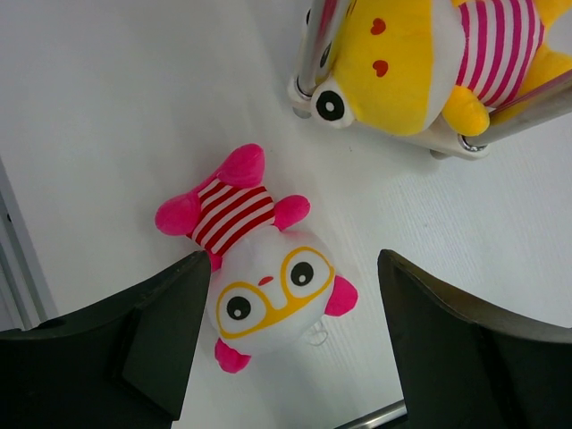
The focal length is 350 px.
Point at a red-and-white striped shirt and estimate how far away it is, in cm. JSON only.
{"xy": [503, 29], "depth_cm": 25.2}
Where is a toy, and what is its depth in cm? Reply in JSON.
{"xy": [274, 281], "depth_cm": 28.8}
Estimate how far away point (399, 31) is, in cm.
23.8
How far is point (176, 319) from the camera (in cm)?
10.9
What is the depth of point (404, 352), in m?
0.117
